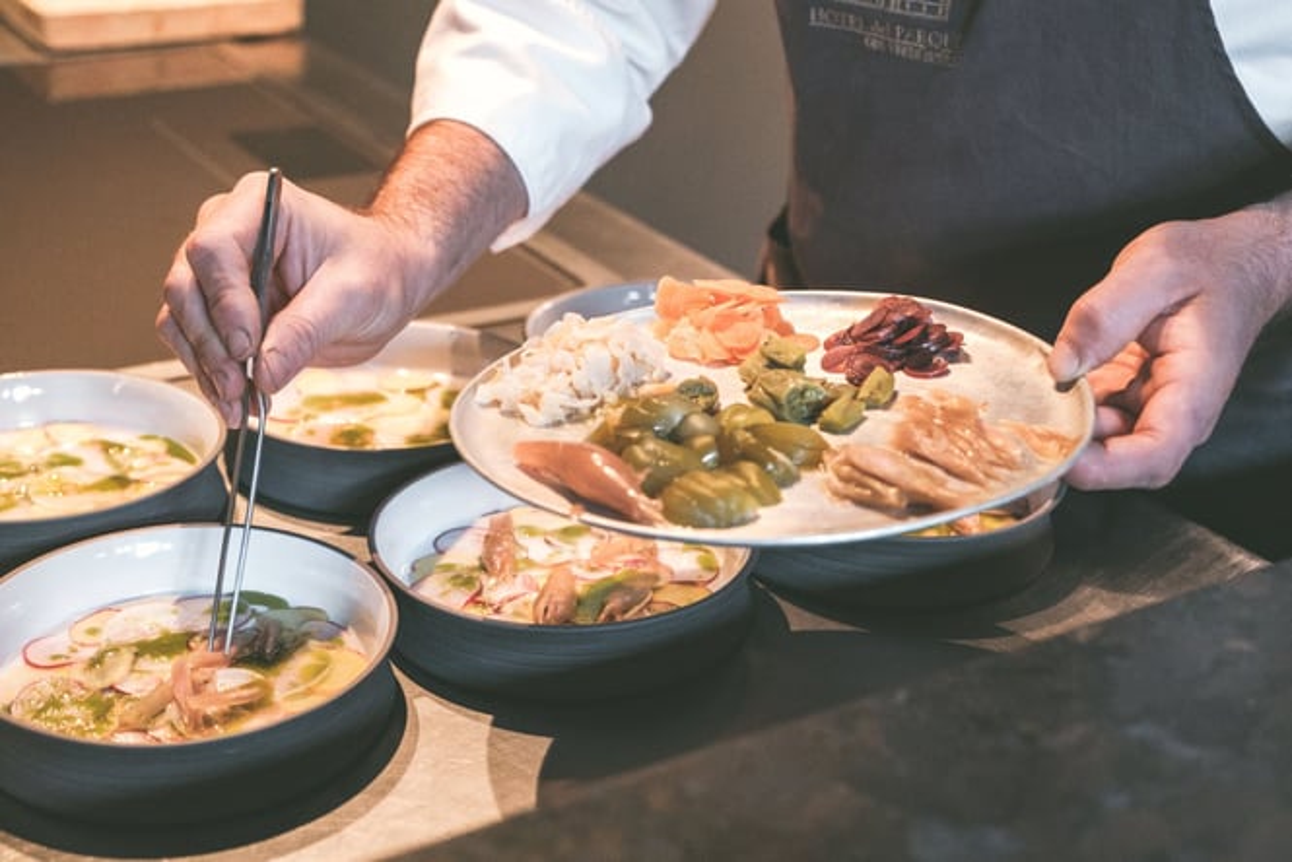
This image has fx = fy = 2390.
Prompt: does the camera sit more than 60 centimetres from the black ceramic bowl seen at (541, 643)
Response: yes

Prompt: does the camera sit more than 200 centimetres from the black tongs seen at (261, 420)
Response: no

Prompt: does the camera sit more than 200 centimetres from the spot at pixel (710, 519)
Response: no

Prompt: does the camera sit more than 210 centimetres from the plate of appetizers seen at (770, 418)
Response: no

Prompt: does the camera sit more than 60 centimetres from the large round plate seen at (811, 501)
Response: yes

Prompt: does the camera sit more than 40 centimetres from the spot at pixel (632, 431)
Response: yes

